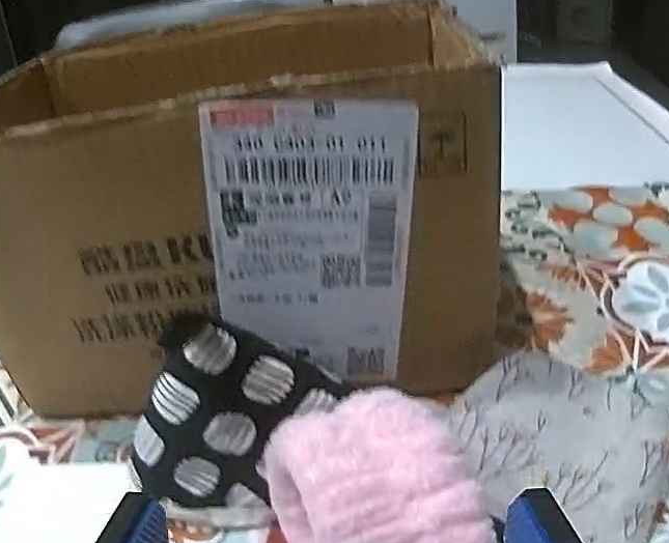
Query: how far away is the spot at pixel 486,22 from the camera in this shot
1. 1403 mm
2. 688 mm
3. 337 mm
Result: 1
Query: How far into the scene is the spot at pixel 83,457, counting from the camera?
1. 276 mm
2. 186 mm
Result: 1
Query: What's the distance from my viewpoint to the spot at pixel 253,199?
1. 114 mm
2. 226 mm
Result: 2
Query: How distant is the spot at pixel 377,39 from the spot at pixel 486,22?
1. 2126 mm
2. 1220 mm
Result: 2
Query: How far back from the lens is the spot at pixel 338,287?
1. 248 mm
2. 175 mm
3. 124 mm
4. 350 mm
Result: 1
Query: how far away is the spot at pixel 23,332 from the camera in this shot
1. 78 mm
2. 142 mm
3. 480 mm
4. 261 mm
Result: 4
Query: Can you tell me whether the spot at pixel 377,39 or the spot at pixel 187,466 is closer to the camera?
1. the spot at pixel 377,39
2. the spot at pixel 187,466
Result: 2
